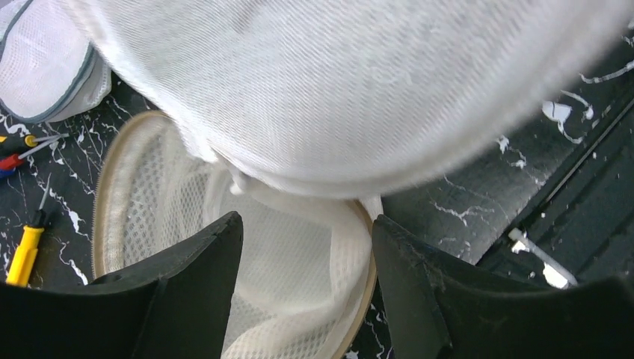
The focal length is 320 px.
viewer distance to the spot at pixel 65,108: 0.36 m
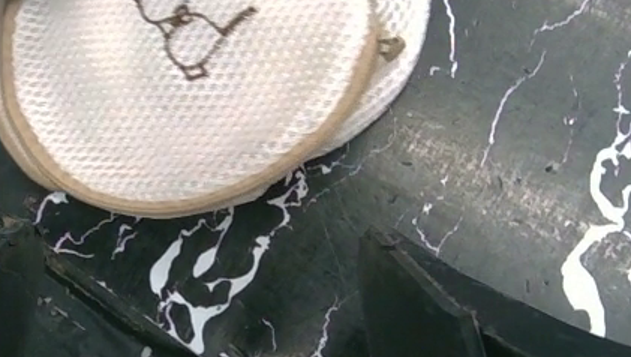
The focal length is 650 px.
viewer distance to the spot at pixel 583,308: 0.26 m
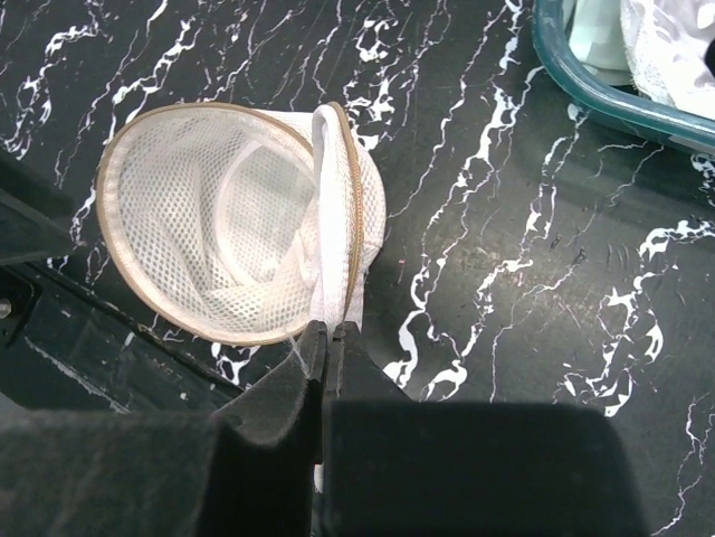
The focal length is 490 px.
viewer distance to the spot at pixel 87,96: 0.49 m
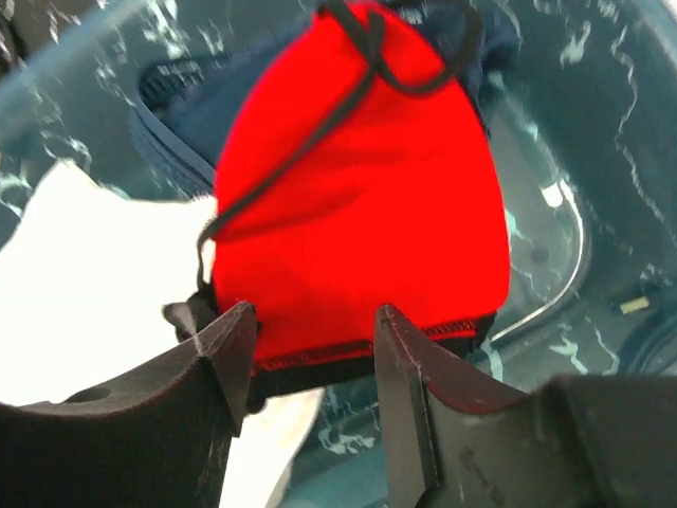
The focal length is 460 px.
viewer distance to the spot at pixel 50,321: 0.20 m
